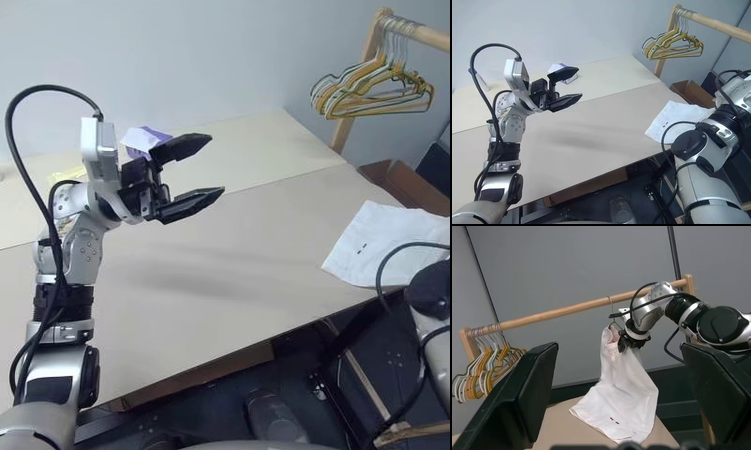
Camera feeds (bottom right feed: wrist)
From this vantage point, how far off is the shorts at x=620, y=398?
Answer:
From the viewpoint of this photo, the shorts at x=620, y=398 are 55.9 cm away.
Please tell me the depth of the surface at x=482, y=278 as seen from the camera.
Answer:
Along the camera's viewing axis, the surface at x=482, y=278 is 118.0 cm out.
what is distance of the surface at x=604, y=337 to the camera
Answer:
Looking through the camera, the surface at x=604, y=337 is about 60.4 cm away.
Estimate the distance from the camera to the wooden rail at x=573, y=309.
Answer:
The depth of the wooden rail at x=573, y=309 is 60.4 cm.
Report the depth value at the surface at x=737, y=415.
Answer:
The camera sees the surface at x=737, y=415 at a depth of 6.2 cm.
